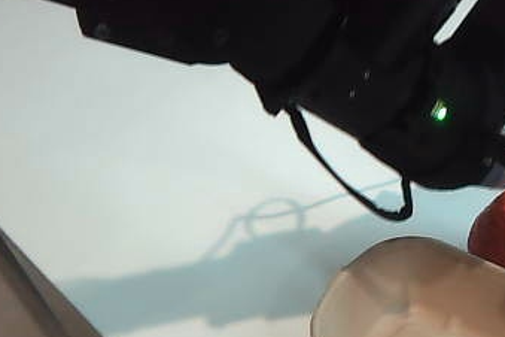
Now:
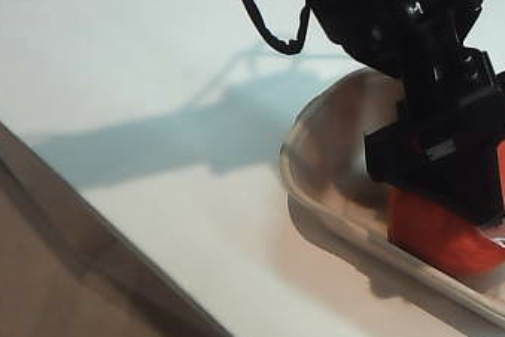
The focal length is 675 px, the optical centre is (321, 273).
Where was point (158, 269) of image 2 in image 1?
out of view
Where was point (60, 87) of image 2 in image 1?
[103, 241]
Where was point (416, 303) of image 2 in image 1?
out of view
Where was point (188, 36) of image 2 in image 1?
[225, 196]
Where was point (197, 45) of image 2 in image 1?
[233, 204]
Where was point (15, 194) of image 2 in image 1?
[45, 321]
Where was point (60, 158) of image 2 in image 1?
[98, 309]
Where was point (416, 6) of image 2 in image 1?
moved
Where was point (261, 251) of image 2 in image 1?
out of view
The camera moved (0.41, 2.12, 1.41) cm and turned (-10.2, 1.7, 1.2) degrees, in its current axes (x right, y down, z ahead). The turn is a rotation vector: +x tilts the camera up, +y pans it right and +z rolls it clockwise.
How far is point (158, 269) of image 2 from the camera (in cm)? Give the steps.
Match in image 1: out of view, so can't triangulate
Depth by eye ~ 39.9 cm
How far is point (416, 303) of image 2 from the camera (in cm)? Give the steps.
Match in image 1: out of view, so can't triangulate
Depth by eye ~ 37.1 cm
